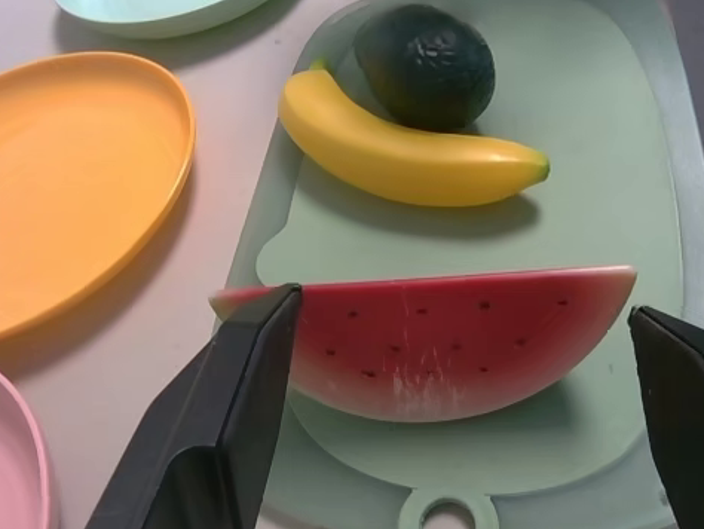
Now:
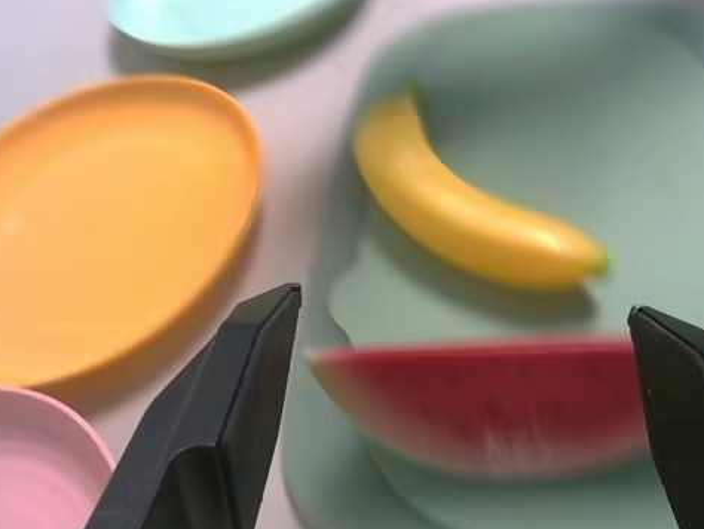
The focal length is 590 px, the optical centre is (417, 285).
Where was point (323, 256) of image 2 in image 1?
[254, 221]
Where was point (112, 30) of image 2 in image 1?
[58, 13]
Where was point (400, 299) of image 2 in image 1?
[327, 259]
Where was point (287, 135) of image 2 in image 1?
[226, 109]
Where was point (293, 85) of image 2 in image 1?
[234, 61]
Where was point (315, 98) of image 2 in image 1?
[255, 73]
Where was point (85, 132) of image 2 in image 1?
[25, 109]
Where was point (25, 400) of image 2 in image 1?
out of view
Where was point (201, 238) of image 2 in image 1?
[136, 207]
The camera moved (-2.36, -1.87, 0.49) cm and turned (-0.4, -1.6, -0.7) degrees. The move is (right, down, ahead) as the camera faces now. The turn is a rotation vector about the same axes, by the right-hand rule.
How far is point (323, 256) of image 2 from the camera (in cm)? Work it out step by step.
Same point in image 1: (254, 221)
Lens distortion: small
Without the rotation = (254, 221) rotated by (0.4, 1.6, 0.7) degrees = (272, 215)
Disparity in x = 272 - 323 = -51 px
Pixels from centre = 272 - 417 = -145 px
Depth = (focal length * move right - pixels from centre * move ahead) / disparity = (590 * (-2.36) - (-145) * 0.49) / (-51) = (-1392.4 - (-71.05)) / (-51) = -1321.35 / (-51) = 25.9 cm
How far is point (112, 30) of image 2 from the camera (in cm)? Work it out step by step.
Same point in image 1: (58, 13)
Lens distortion: small
Without the rotation = (58, 13) rotated by (0.4, 1.6, 0.7) degrees = (82, 8)
Disparity in x = 82 - 112 = -30 px
Pixels from centre = 82 - 417 = -335 px
Depth = (focal length * move right - pixels from centre * move ahead) / disparity = (590 * (-2.36) - (-335) * 0.49) / (-30) = (-1392.4 - (-164.15)) / (-30) = -1228.25 / (-30) = 40.9 cm
